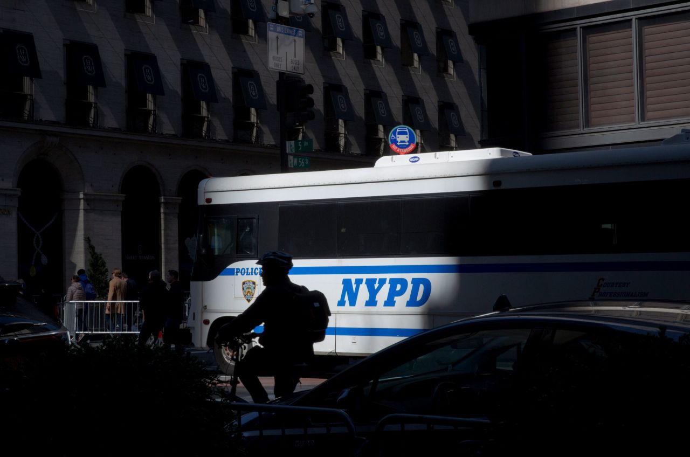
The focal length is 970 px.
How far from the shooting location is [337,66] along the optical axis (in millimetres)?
40625

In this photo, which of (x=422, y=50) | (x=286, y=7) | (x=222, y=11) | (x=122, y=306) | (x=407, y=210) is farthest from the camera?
(x=422, y=50)

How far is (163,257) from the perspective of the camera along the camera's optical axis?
34.9m

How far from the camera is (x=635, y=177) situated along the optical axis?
1357 centimetres

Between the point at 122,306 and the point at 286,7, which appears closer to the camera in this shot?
the point at 286,7

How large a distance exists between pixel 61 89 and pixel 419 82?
18.6 m

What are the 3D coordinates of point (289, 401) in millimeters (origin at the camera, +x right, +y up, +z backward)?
(-330, -1020, -5738)

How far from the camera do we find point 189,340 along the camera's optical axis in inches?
482

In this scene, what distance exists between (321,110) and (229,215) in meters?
23.2

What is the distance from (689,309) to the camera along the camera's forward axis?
5.09 metres

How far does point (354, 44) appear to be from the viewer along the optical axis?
4159cm

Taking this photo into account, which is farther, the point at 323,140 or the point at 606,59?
the point at 323,140

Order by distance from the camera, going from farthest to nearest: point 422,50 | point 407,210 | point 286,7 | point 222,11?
point 422,50 → point 222,11 → point 286,7 → point 407,210

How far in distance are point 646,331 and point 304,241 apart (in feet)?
39.3

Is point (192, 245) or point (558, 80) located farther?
point (192, 245)

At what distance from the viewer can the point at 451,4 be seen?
46.8 meters

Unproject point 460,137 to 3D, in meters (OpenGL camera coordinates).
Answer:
(5.68, 4.46, -47.72)

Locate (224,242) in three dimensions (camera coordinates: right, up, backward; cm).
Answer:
(-214, -25, -1723)

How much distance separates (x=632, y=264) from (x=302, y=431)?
922 cm

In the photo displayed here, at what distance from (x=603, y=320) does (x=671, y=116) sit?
1506cm

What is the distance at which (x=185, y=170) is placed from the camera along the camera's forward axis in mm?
35188

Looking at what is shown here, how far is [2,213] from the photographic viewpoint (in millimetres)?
29891

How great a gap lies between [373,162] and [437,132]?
5981 millimetres
